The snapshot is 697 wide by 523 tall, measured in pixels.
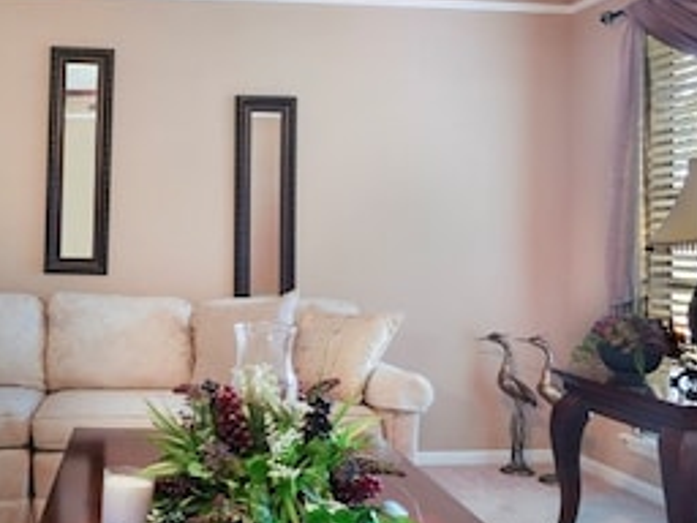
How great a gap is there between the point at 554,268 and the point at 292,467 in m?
3.11

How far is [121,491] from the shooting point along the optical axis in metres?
1.49

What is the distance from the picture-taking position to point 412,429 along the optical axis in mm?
3075

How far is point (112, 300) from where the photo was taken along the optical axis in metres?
3.38

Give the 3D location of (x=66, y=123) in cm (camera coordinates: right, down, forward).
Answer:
(-145, -71, 350)

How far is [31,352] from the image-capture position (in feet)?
10.4

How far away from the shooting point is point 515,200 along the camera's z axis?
431 cm

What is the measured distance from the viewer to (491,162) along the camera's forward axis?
14.0 feet

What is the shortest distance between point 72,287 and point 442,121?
85.3 inches

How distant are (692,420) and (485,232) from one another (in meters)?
1.78

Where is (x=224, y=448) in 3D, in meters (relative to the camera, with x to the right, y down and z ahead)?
(-0.26, 0.38, 1.49)

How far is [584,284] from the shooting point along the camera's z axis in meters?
4.27

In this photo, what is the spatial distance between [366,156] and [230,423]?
2695 mm

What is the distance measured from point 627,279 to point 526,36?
140 cm

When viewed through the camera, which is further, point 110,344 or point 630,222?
point 630,222

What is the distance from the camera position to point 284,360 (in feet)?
5.82

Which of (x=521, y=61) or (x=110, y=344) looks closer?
(x=110, y=344)

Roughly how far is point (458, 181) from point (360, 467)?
2710 millimetres

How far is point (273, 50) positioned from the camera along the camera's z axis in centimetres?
385

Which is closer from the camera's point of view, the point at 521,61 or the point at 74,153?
the point at 74,153

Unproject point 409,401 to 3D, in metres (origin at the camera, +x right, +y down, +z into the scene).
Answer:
(0.19, 0.54, 3.02)
